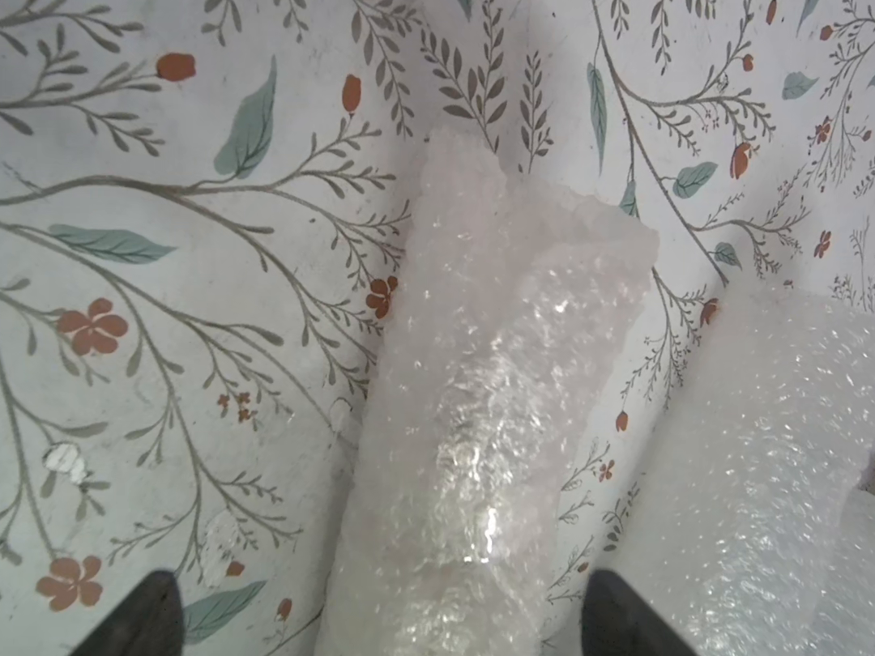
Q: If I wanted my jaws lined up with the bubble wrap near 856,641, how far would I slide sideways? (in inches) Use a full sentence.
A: The left-right offset of the bubble wrap near 856,641 with respect to the end effector is 11.7 inches right.
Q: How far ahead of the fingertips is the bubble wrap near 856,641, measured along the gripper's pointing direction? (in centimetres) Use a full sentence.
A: In the gripper's forward direction, the gap from the tips to the bubble wrap near 856,641 measures 15.0 centimetres.
